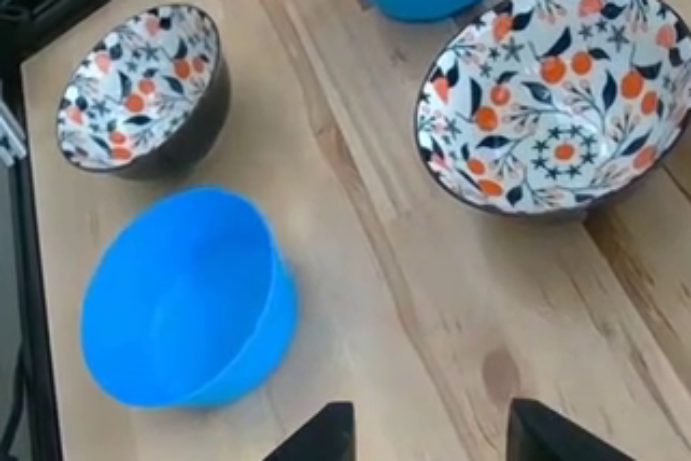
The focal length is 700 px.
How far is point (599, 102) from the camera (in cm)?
33.6
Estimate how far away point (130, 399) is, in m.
0.35
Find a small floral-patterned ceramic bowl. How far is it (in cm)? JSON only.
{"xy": [558, 100], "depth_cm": 34.6}
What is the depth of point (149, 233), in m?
0.39
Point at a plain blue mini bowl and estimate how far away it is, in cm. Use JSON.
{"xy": [190, 304], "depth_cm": 40.7}
